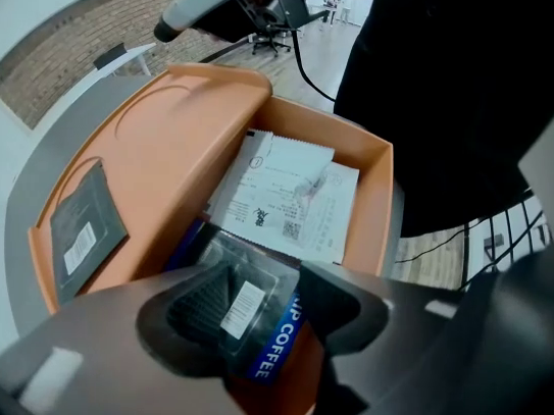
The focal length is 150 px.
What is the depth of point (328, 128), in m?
0.122
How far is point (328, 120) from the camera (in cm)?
11.7
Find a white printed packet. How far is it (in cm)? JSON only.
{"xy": [288, 199], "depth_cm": 11.1}
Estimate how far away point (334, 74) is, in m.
1.623
